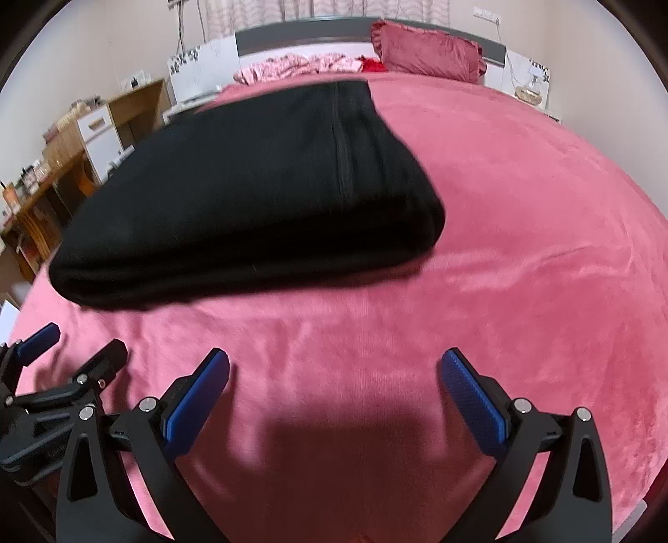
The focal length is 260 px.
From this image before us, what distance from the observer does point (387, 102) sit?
1.372ft

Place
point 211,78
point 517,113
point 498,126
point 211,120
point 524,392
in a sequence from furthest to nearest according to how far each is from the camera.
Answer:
point 211,78 → point 517,113 → point 498,126 → point 211,120 → point 524,392

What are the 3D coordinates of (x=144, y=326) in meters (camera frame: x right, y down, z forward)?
(-0.128, 0.031, 0.138)

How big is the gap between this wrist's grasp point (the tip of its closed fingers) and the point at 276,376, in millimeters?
33

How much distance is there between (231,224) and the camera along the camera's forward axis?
10.5 centimetres

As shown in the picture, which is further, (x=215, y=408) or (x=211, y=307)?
(x=211, y=307)

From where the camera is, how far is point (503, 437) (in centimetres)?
5.3

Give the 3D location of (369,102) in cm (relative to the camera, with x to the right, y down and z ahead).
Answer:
(2.8, -13.4, 15.9)

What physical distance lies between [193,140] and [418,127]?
297mm

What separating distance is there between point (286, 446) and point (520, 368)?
0.407ft

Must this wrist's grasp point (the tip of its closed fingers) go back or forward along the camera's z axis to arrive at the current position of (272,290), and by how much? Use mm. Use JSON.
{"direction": "forward", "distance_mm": 21}

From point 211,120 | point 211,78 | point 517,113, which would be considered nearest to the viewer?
point 211,120

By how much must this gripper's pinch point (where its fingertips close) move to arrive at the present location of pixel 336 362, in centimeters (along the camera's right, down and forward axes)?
(0.1, 0.4, -0.9)

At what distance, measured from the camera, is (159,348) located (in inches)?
5.01

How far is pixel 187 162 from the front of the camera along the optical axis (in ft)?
0.466

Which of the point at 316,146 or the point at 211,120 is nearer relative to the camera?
the point at 316,146

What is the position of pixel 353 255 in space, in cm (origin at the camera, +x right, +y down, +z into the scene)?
(1.1, -1.2, 13.1)

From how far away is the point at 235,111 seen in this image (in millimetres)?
186

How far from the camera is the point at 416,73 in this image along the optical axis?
3.557 feet

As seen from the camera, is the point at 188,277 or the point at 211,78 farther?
the point at 211,78

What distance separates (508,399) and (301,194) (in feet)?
0.369

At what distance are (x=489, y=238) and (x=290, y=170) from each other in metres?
0.146

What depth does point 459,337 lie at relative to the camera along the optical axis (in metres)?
0.122

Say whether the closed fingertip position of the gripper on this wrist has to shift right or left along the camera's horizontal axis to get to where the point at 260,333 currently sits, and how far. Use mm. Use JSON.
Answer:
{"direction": "left", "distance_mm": 40}

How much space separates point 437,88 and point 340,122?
819 mm

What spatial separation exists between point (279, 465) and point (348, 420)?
0.038 meters

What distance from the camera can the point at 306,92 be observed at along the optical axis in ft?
0.620
